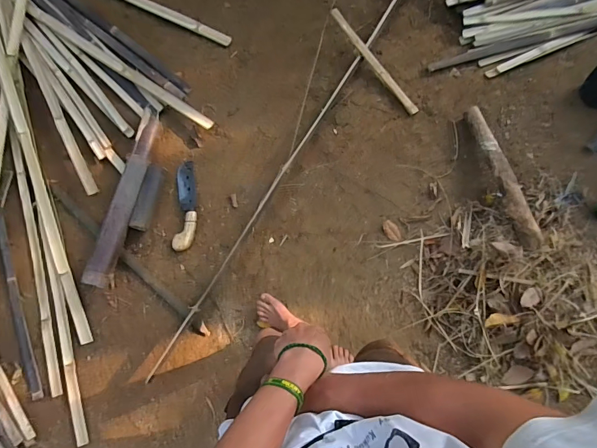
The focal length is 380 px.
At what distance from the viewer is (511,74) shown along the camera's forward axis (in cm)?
163.7

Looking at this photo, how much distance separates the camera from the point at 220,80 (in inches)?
69.87

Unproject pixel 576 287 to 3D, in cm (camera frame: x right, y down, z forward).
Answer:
(99.7, 22.8, 127.7)

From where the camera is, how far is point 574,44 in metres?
1.659

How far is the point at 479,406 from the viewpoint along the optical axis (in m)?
0.334

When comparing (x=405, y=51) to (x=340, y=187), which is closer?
(x=340, y=187)

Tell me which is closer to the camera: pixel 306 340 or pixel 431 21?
pixel 306 340

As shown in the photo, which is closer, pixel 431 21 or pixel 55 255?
pixel 55 255

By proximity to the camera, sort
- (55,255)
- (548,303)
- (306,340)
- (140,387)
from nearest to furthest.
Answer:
1. (306,340)
2. (548,303)
3. (140,387)
4. (55,255)

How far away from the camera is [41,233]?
160.3 cm

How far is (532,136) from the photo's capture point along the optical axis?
1561 millimetres

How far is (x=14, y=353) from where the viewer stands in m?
1.458

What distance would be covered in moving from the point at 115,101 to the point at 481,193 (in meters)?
1.605

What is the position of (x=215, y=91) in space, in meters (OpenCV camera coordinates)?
(-0.351, -0.569, 1.753)

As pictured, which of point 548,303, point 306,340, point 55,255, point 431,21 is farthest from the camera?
point 431,21

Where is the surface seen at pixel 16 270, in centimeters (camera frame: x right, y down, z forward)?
(-107.4, 18.9, 155.5)

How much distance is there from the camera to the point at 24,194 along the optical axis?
1650 millimetres

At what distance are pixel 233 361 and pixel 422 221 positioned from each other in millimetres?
898

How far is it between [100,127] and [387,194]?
1.243 meters

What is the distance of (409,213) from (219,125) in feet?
2.904

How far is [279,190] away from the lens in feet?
5.142

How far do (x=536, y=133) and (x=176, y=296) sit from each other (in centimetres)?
159.8

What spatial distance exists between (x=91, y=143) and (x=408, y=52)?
4.647 feet
